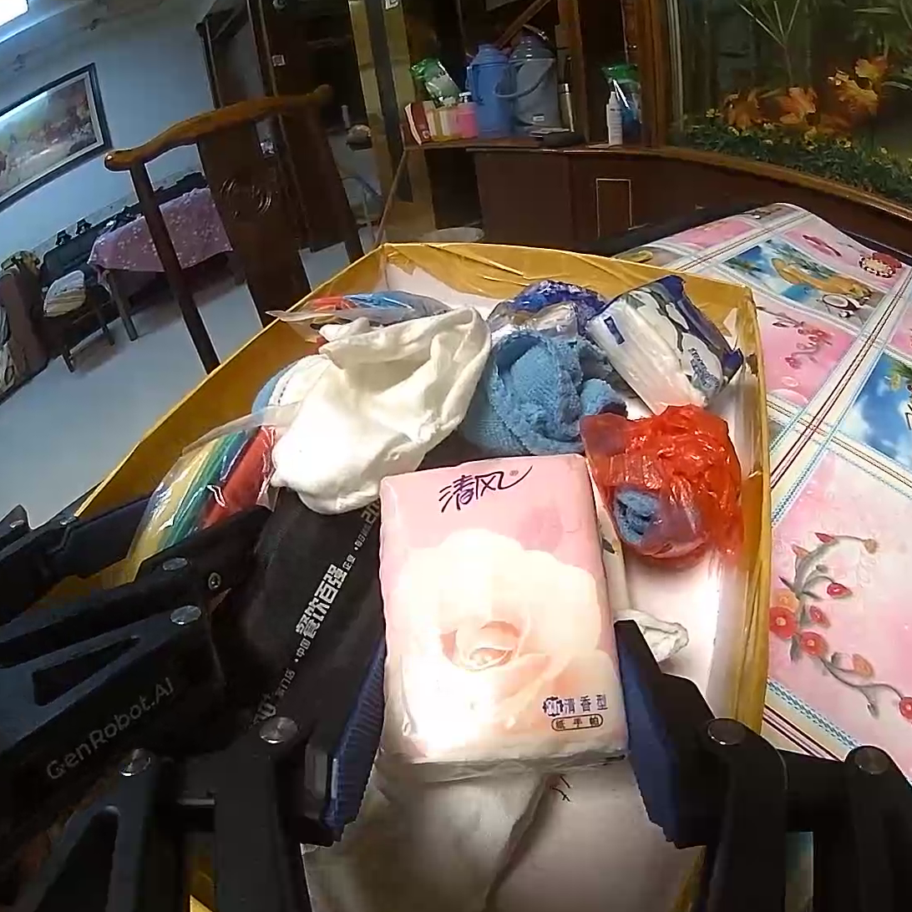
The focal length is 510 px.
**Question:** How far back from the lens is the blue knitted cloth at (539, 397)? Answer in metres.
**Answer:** 0.163 metres

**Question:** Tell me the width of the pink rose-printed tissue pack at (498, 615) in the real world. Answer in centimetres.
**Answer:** 4.9 centimetres

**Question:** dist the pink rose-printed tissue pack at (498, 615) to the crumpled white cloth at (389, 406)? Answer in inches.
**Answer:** 3.1 inches

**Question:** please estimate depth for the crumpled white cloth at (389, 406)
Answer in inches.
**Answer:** 6.1 inches

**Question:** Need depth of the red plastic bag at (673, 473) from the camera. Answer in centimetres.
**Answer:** 14.9 centimetres

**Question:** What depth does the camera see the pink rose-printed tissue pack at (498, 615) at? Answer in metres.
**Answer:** 0.106 metres

